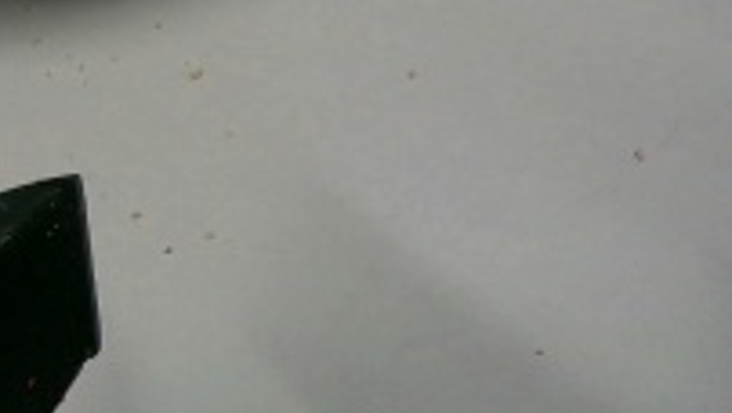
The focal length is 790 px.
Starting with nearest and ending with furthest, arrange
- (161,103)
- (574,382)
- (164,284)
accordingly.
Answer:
(574,382) → (164,284) → (161,103)

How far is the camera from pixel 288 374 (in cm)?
12.3

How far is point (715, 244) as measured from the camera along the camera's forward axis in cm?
11.6

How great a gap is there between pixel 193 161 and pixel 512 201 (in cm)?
6.0

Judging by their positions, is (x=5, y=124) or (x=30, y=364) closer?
(x=30, y=364)

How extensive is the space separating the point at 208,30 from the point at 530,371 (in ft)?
0.321

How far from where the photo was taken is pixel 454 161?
0.441ft

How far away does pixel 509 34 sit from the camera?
0.477 feet

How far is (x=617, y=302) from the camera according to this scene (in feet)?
0.379

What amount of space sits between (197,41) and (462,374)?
9.1 centimetres

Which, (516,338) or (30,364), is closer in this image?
(30,364)

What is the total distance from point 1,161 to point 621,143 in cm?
11.9

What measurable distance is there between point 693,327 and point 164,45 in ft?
0.382

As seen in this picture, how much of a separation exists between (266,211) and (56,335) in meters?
0.058

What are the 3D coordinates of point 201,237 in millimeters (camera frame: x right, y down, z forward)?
(-29, 5, 140)

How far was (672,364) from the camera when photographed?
109 mm

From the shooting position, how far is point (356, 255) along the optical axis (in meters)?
0.130

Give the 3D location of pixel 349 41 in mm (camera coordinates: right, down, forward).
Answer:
(-3, -33, 154)

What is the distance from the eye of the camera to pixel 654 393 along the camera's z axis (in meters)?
0.108

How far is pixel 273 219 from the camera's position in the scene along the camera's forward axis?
5.42 inches

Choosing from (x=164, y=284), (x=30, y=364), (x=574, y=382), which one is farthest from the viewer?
(x=164, y=284)

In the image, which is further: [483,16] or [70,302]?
[483,16]

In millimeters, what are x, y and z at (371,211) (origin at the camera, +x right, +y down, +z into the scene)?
(1, 1, 134)
